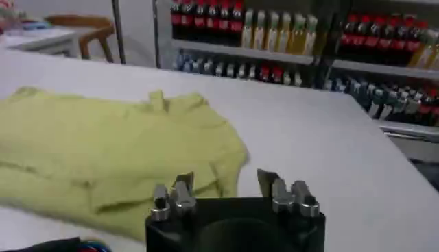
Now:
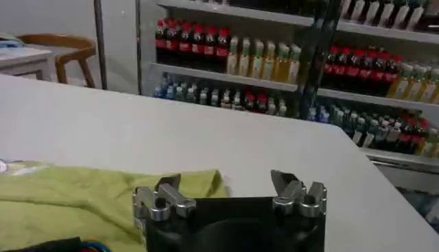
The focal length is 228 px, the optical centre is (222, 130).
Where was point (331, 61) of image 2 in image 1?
[349, 31]
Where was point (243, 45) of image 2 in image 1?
[258, 18]
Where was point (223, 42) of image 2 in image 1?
[238, 15]
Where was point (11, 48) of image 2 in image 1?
[40, 30]
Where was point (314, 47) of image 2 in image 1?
[331, 17]
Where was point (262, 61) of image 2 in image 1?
[277, 33]
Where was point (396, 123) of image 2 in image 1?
[417, 94]
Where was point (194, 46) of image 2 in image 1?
[209, 20]
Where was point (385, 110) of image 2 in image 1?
[406, 81]
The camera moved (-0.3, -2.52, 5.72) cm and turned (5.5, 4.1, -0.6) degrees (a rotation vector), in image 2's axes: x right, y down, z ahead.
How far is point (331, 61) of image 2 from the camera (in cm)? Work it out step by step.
Match in image 1: (349, 31)
Lens distortion: small
Without the rotation = (349, 31) rotated by (-5.5, -4.1, 0.6) degrees = (325, 60)
Shift in x = 325 − 331 = -6 px, too small to triangulate
Depth by eye ≈ 128.5 cm
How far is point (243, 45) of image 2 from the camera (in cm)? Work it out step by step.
Match in image 1: (258, 18)
Lens distortion: small
Without the rotation = (258, 18) rotated by (-5.5, -4.1, 0.6) degrees = (241, 45)
Shift in x = 241 − 243 = -2 px, too small to triangulate
Depth by eye ≈ 128.8 cm
